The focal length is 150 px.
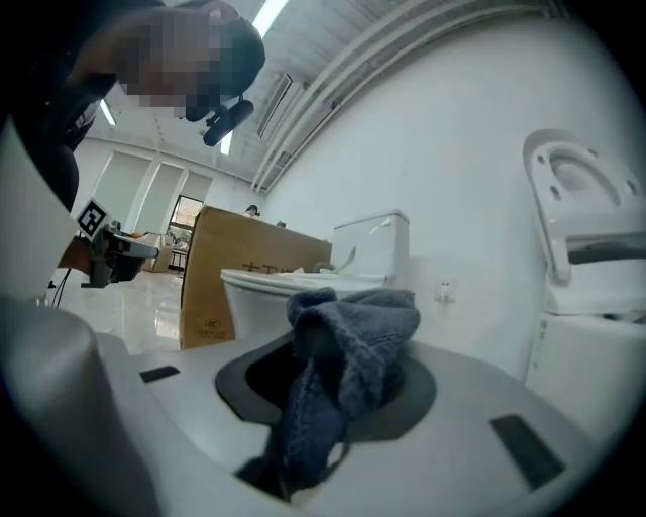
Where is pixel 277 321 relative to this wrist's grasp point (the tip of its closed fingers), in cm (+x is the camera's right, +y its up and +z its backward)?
(-9.4, -8.3, -17.9)

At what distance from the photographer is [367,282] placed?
0.49 meters

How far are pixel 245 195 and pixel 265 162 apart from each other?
142.5 centimetres

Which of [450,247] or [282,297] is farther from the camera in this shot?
[450,247]

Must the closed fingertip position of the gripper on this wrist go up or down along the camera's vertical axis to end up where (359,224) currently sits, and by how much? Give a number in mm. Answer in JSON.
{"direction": "up", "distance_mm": 182}

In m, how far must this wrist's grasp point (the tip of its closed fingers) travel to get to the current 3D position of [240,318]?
0.29

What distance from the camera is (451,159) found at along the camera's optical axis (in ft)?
1.75

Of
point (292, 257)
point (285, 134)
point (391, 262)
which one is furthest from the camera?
point (285, 134)

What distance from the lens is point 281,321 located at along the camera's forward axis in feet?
0.94

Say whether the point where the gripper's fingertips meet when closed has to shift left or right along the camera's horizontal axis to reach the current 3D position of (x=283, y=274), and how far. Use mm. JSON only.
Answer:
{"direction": "left", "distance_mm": 185}

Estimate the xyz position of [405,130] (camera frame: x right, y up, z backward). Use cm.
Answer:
(50.8, 80.6, -76.8)

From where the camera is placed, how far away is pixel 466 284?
44.5 cm

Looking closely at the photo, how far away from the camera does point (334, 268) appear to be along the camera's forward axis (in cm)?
69.0

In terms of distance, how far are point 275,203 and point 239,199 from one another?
1.55m

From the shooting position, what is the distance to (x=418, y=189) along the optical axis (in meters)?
0.67

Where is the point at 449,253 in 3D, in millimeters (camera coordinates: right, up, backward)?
(490, 2, -516)

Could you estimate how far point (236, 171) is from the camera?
339.2 cm

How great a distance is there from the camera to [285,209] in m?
2.26

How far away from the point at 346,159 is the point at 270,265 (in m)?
1.14

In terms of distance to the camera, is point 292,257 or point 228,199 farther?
point 228,199

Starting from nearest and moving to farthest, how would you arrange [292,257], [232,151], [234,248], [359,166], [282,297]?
[282,297], [234,248], [292,257], [359,166], [232,151]

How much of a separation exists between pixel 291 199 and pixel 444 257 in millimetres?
2046

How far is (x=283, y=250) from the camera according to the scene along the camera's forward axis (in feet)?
2.39

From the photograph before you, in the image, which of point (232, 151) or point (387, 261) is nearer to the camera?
point (387, 261)

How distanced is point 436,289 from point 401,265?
0.20 meters

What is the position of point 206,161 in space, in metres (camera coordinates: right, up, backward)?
(-3.050, 2.362, -2.903)

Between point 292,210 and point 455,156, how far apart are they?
1826 mm
